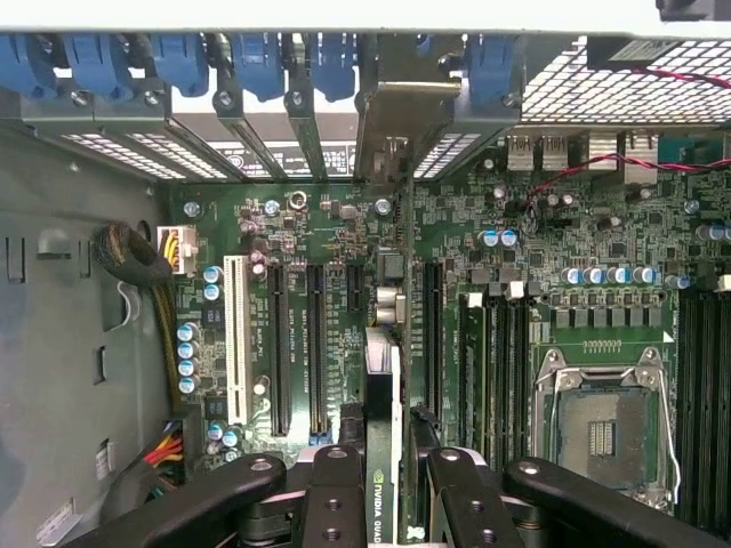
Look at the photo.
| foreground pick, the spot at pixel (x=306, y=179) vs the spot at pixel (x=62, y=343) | the spot at pixel (x=62, y=343) |
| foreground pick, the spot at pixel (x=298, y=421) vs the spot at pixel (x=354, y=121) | the spot at pixel (x=354, y=121) |
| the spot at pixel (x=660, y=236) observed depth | 24.6cm |
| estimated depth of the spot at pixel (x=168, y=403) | 23.9cm |
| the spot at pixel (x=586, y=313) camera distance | 24.0cm |
